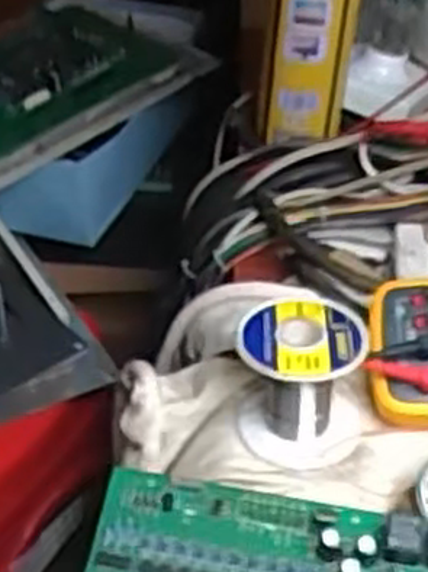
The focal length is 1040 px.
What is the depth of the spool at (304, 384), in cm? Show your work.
Opposite edges: (302, 296), (302, 469)
Actual size ≈ 8.9 cm
Apparent size = 469 − 296 = 173 px
Depth = focal length × actual size / apparent size = 1040 × 8.9 / 173 = 53.5 cm
